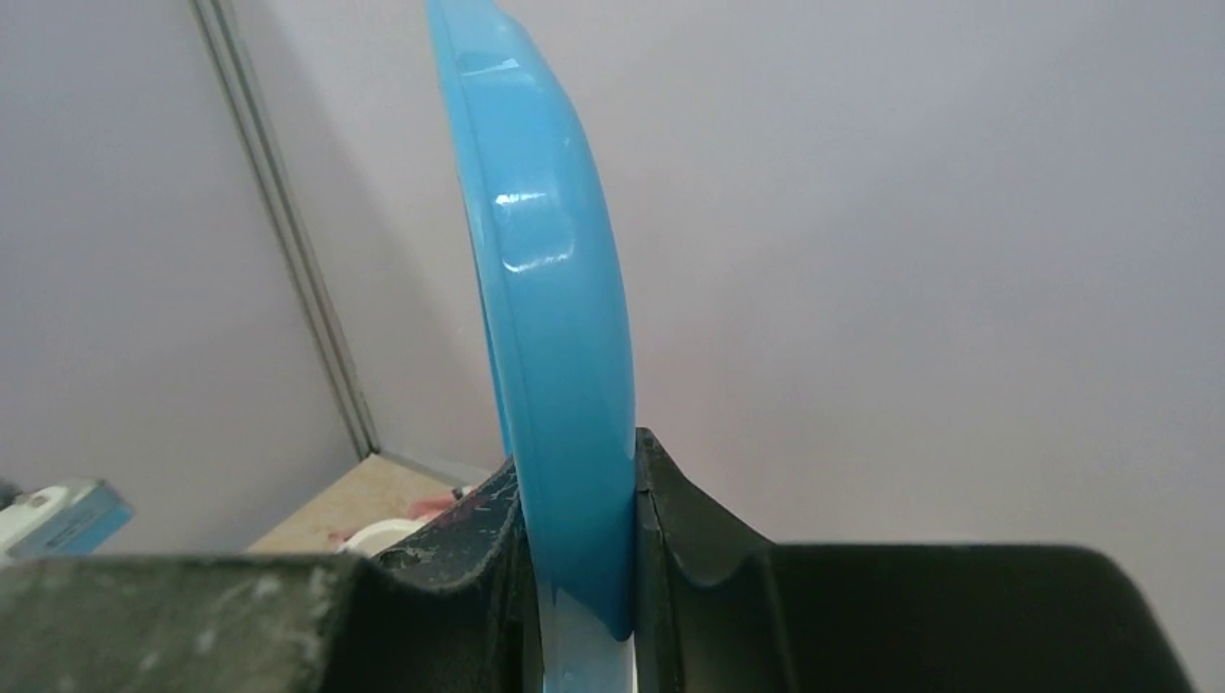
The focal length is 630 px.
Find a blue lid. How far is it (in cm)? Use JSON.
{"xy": [529, 179], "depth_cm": 8.6}
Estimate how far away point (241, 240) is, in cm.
80.6
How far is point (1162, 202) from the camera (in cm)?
39.2
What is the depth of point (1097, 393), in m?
0.460
